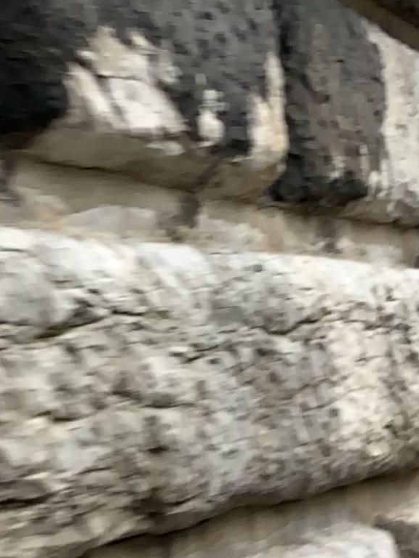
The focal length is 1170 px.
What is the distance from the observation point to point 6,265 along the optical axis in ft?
3.56

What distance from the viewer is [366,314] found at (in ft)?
5.80

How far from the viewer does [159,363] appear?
1.27m

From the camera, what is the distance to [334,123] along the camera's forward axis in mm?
1857

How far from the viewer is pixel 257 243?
1667 mm

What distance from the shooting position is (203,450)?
132cm

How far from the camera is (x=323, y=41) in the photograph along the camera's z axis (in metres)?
1.86

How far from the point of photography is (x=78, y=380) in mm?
1136

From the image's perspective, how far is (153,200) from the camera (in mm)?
1493
